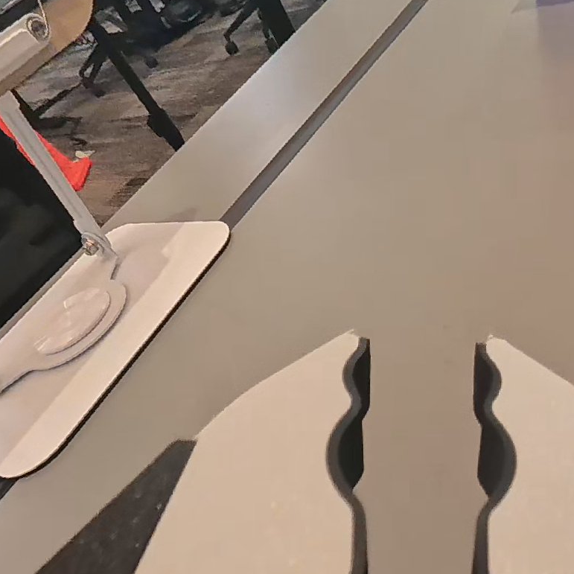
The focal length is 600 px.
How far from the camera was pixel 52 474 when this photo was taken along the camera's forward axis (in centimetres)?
37.1

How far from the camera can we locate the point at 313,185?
474 mm

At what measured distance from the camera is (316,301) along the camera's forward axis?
14.38 inches

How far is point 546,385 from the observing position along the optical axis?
0.327 feet
